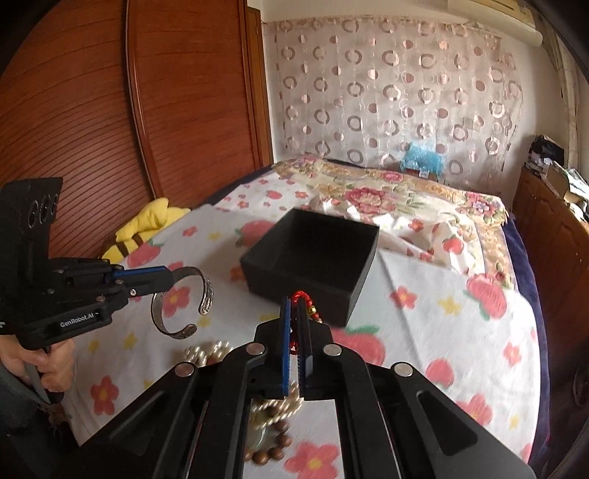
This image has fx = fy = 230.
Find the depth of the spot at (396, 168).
181 cm from the camera.

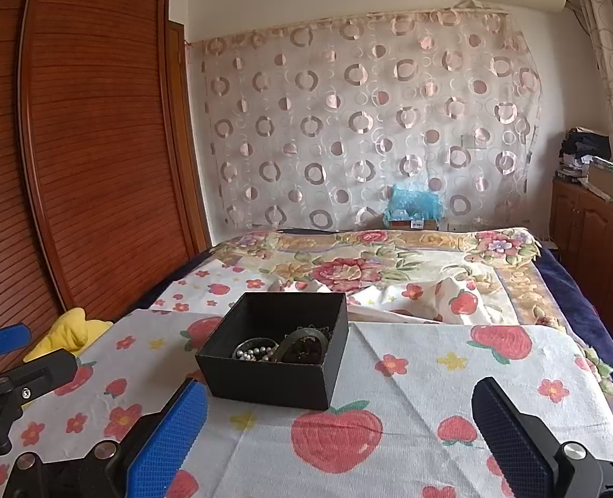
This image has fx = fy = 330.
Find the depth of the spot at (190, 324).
45 cm from the camera.

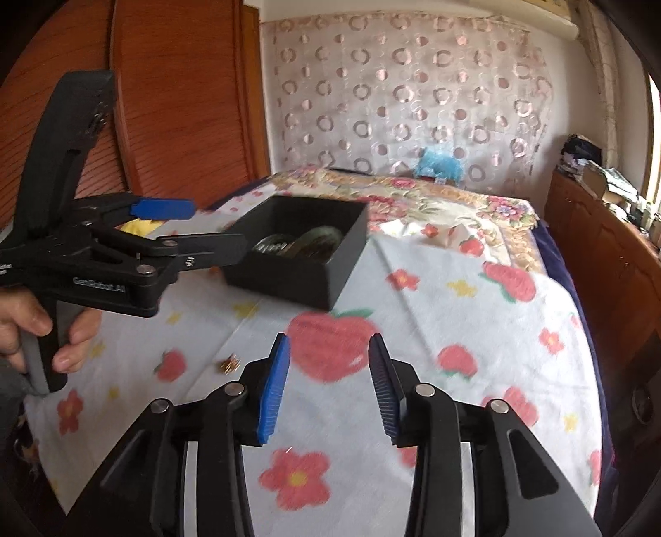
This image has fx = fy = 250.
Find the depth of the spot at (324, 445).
14 cm from the camera.

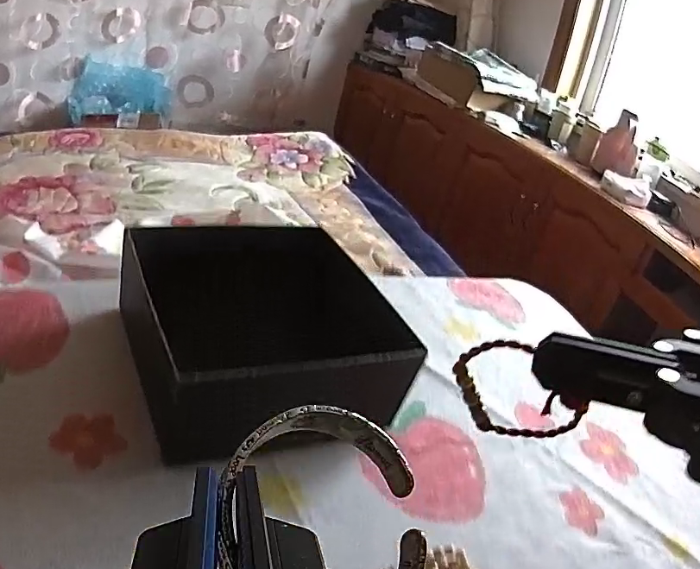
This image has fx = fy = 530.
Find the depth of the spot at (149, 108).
180 cm from the camera.

